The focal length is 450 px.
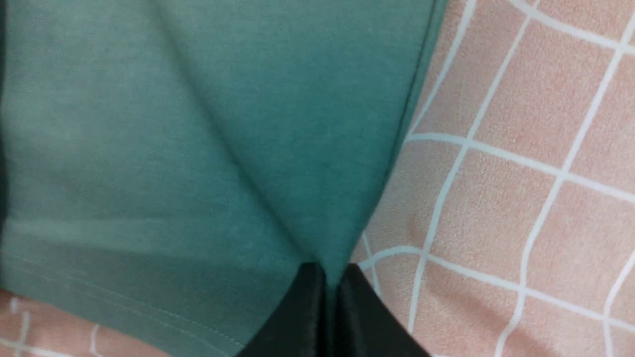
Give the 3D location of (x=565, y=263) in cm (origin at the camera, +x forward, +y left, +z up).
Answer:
(17.5, -9.6, -3.1)

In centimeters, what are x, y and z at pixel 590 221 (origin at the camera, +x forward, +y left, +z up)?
(17.2, -10.3, -1.4)

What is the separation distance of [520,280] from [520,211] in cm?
2.7

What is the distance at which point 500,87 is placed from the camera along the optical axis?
0.529ft

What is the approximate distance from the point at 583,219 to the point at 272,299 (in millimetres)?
121

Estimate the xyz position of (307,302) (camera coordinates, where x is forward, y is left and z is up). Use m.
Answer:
(0.093, 0.003, -0.024)

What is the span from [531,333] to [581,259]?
35 millimetres

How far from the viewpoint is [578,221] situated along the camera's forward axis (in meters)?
0.17

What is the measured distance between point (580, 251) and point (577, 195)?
0.02 meters

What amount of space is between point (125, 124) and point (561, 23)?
15.6 centimetres

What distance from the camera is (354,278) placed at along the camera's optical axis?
0.342ft

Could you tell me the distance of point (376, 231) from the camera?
0.584 feet

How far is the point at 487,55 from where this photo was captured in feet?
0.52

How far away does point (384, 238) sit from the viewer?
17.8 cm

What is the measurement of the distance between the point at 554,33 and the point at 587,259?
8.7cm

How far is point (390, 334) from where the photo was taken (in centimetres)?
8.1

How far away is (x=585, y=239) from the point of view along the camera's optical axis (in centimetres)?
17.4

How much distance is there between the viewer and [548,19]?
15.6cm
